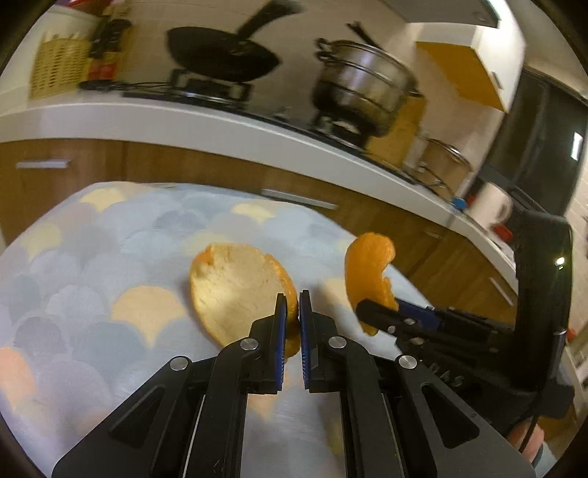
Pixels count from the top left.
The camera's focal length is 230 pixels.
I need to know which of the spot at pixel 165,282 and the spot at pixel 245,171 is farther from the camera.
The spot at pixel 245,171.

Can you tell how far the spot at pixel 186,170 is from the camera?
29.5 centimetres.

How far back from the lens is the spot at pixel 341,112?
55.0 centimetres.

